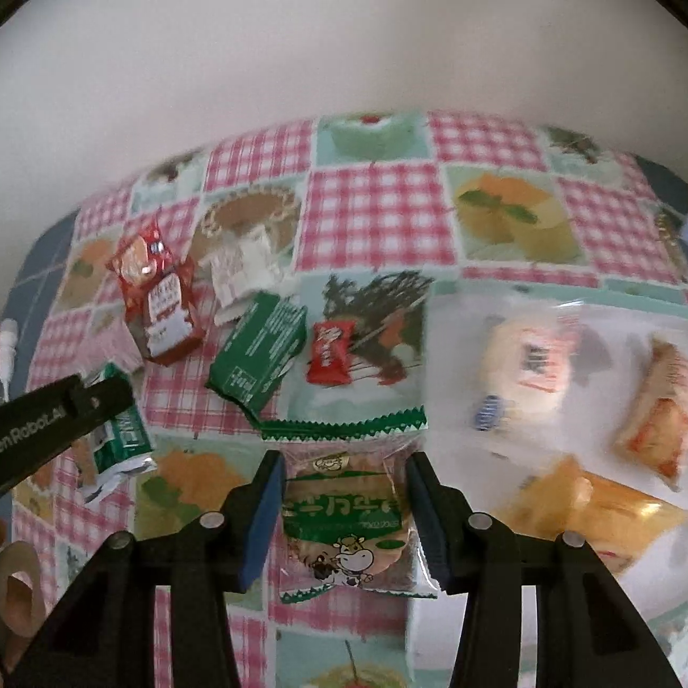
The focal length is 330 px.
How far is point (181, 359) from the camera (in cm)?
23.3
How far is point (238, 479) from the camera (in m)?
0.194
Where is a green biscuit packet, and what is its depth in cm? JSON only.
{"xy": [270, 335], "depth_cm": 19.5}
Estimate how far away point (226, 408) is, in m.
0.213
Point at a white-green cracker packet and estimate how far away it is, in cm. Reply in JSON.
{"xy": [119, 445], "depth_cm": 12.6}
